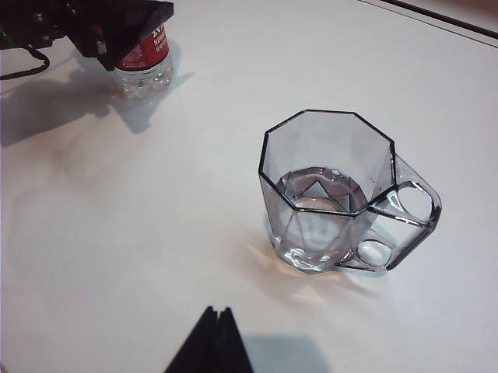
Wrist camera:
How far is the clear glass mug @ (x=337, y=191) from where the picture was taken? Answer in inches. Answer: 10.9
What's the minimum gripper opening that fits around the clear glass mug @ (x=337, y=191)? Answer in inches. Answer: 3.7
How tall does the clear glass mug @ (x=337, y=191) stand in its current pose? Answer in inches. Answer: 4.1
